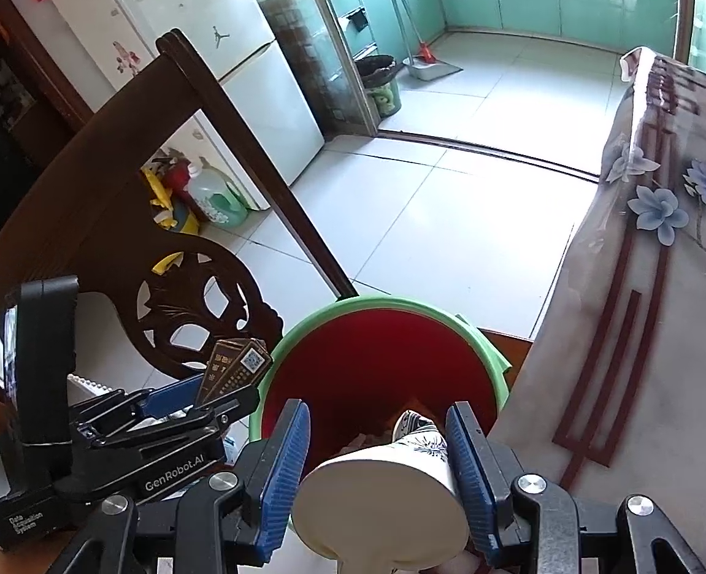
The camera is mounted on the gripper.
I want to know how far the surface at (339,329) is from the camera.
[A] 0.801 m [B] 0.391 m
B
Which of these is closer to the viewer: the surface at (292,117) or the surface at (102,430)?
[A] the surface at (102,430) [B] the surface at (292,117)
A
Find the distance between the surface at (543,528) and the camera.
[A] 0.027 m [B] 0.056 m [C] 0.117 m
B
